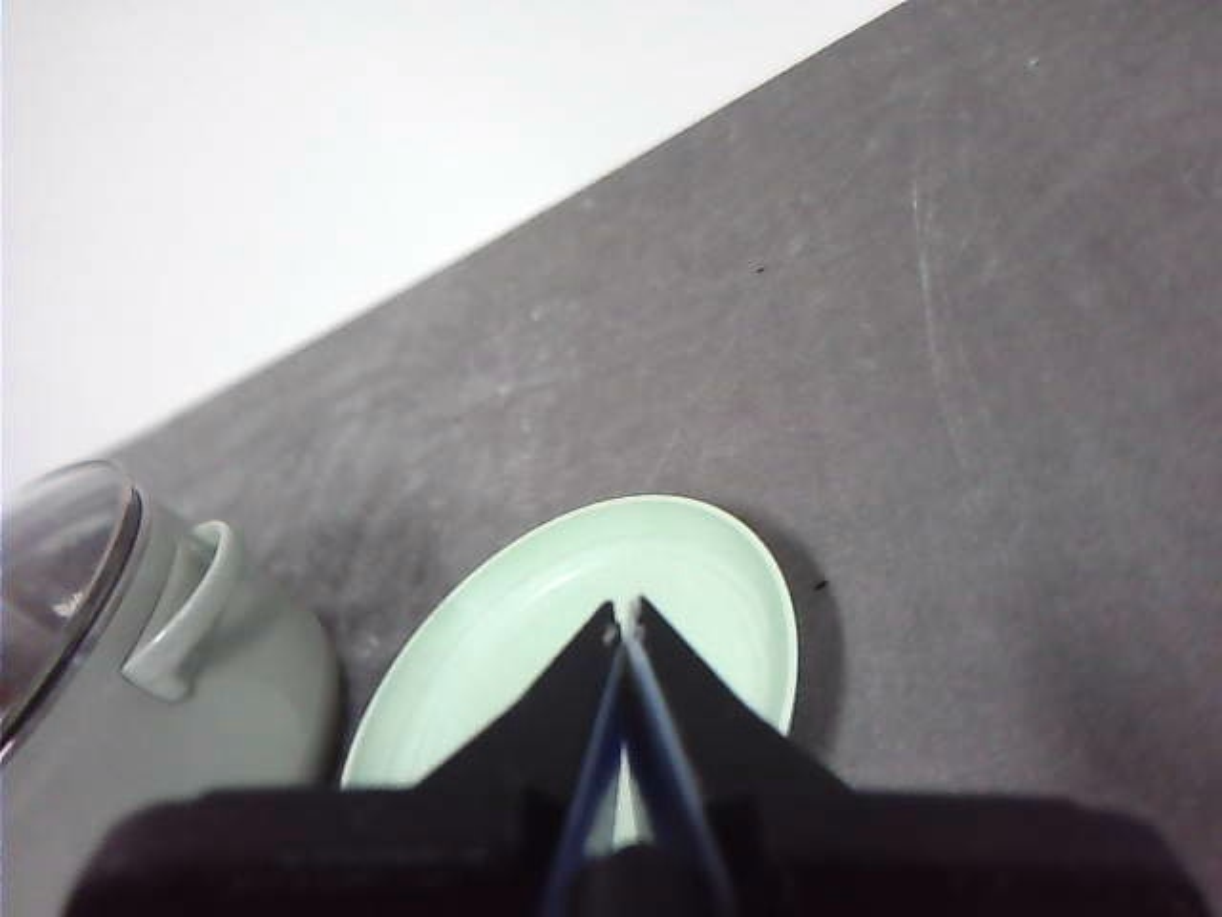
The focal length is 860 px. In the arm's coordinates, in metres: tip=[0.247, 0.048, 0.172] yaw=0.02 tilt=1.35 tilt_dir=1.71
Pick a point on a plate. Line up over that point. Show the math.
Plate: at (556, 612)
Spot straight below the gripper: below the picture
Error right in the picture ≈ -0.114 m
Error up in the picture ≈ 0.181 m
Picture right, in the arm's axes = (cos(yaw), sin(yaw)) = (cos(0.02), sin(0.02)) = (1.000, 0.020)
Picture up, in the arm's axes = (-sin(yaw), cos(yaw)) = (-0.020, 1.000)
Move = error right * picture right + error up * picture up = -0.114 * (1.000, 0.020) + 0.181 * (-0.020, 1.000) = (-0.118, 0.179) m
Target = tip + move = (0.247, 0.048) + (-0.118, 0.179) = (0.129, 0.227) m
Distance to move = sqrt((-0.118)^2 + 0.179^2) = 0.214 m
Lined up before the move (within 0.02 m)? 0.214 >= 0.02, so no
